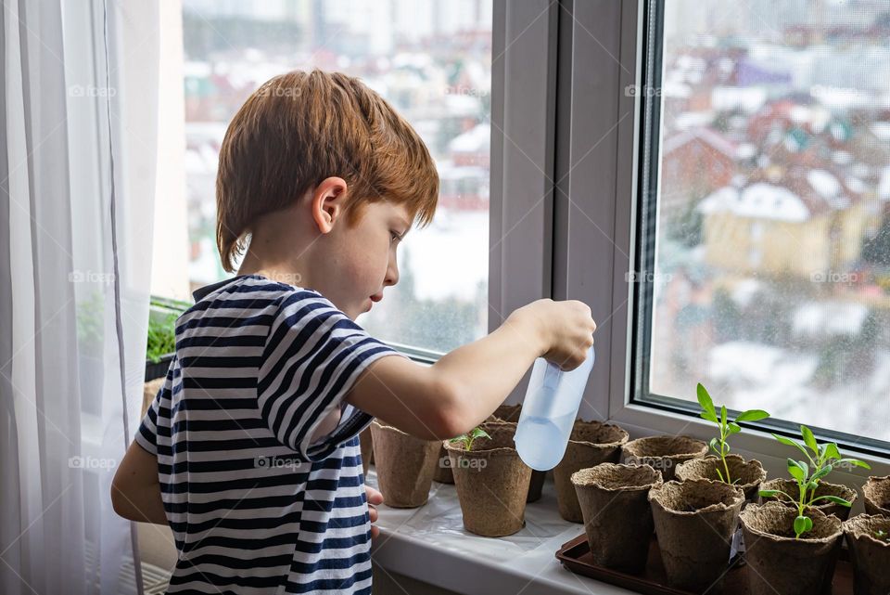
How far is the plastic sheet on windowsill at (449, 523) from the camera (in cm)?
112.9
